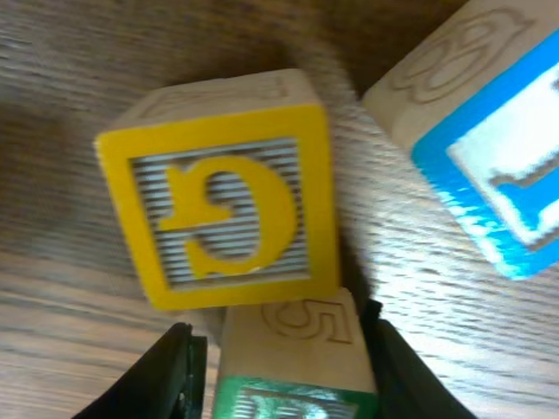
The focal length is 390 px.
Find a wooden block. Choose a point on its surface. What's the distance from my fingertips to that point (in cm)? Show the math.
Where the fingertips would meet: at (255, 345), depth ≈ 9.5 cm
Wooden block: at (295, 360), depth ≈ 7.3 cm
Ahead = object depth − fingertip depth = 7.3 − 9.5 = -2.2 cm
Right of the fingertips ≈ 0.8 cm
Down from the fingertips ≈ -0.5 cm
Distance = √(ahead² + right² + down²) = √((-2.2)² + 0.8² + (-0.5)²) = 2.4 cm
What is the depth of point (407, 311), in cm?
10.2
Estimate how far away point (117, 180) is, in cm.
5.3
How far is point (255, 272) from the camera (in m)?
0.060
